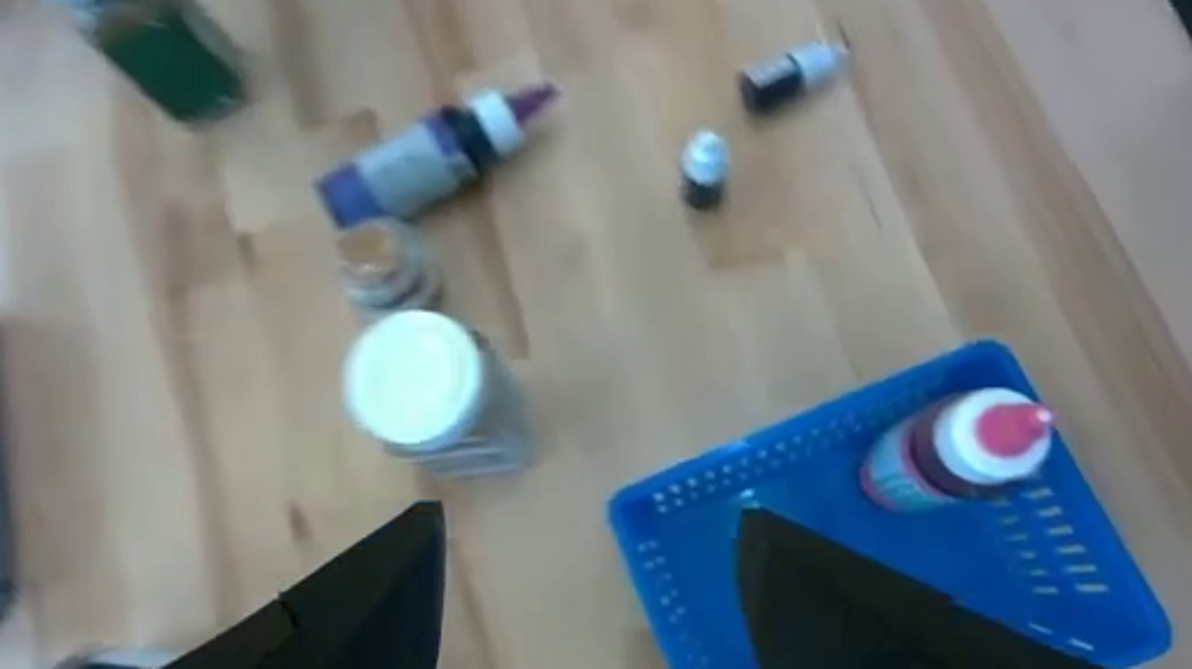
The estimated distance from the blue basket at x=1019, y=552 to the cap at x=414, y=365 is 9.6in.
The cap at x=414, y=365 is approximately 1.8in in width.
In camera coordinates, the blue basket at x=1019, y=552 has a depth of 11.6in.
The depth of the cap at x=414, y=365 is 9.7in.
